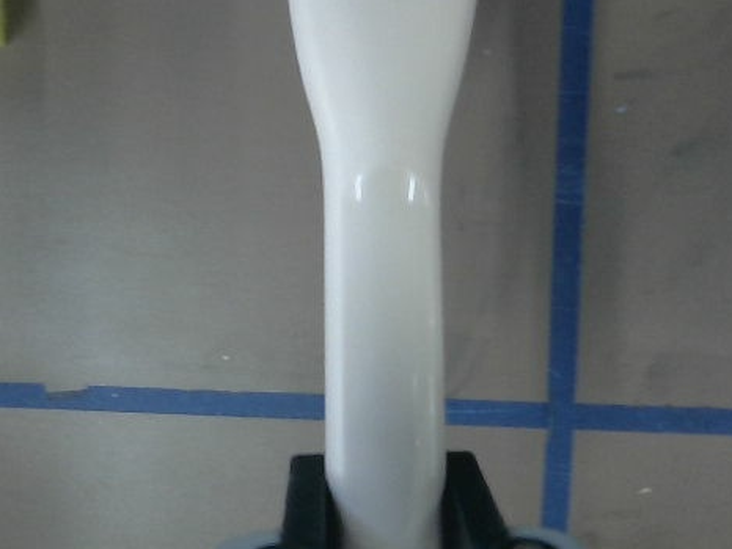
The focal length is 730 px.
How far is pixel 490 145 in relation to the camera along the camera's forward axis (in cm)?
24.9

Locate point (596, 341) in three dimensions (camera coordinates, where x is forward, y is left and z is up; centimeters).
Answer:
(26.2, -8.1, -2.3)

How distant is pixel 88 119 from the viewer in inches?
9.88

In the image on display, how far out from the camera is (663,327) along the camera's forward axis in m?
0.261

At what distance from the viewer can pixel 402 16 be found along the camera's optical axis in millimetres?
127

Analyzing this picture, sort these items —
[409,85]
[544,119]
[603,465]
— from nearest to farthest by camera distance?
[409,85] < [544,119] < [603,465]

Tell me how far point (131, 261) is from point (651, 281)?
0.605 feet

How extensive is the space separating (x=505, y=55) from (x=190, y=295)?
0.139 m

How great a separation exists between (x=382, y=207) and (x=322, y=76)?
2.7 cm

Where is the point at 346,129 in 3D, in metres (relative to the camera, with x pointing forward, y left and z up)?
(0.130, 0.004, 0.026)

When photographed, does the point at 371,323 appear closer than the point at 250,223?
Yes

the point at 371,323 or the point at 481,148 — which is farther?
the point at 481,148

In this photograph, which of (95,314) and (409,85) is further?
(95,314)

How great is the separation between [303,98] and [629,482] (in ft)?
0.595

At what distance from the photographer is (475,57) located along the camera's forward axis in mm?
243

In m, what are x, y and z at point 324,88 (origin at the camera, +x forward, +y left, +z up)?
(0.131, 0.008, 0.034)

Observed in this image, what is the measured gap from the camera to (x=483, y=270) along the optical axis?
25.8cm

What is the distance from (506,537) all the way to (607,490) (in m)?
0.166

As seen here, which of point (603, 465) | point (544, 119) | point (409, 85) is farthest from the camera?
point (603, 465)

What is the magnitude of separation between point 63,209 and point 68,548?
133 mm

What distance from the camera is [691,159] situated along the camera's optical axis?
0.249 metres

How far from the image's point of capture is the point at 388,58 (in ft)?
0.418

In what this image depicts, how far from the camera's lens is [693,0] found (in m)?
0.238
